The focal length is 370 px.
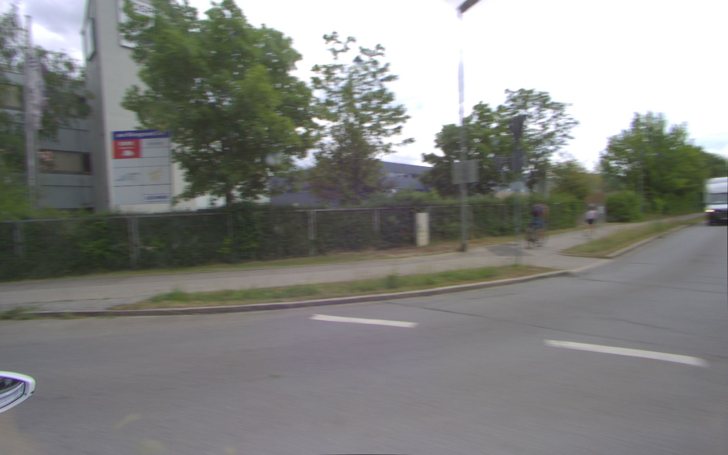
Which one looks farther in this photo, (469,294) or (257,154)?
(257,154)

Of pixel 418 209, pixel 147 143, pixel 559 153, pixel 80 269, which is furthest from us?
pixel 559 153

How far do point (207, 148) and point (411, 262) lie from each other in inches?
357

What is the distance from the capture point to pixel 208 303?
22.4 feet

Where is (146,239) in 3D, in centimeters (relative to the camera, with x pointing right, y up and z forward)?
(-702, -15, 1201)

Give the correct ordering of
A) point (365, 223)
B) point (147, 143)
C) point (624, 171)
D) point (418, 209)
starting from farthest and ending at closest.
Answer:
point (624, 171) → point (418, 209) → point (365, 223) → point (147, 143)

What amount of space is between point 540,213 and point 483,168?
344 inches

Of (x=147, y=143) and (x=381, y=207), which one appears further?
(x=381, y=207)

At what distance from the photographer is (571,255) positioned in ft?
39.7

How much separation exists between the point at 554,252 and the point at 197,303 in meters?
11.5

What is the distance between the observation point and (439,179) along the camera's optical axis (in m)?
21.9

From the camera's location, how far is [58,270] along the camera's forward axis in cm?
1131

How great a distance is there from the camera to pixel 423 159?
23642mm

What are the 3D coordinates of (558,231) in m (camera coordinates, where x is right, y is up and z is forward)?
(12.51, 0.16, 23.96)

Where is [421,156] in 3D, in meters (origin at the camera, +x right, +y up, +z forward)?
(3.56, 4.74, 23.33)

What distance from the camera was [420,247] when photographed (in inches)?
646

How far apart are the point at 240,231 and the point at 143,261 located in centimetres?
309

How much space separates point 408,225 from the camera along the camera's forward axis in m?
16.9

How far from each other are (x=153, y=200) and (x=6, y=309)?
6293 mm

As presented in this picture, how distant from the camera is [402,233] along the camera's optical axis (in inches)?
660

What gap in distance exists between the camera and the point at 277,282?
8.57 m

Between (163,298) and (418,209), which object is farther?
(418,209)

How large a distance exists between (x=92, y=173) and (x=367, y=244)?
27.5m
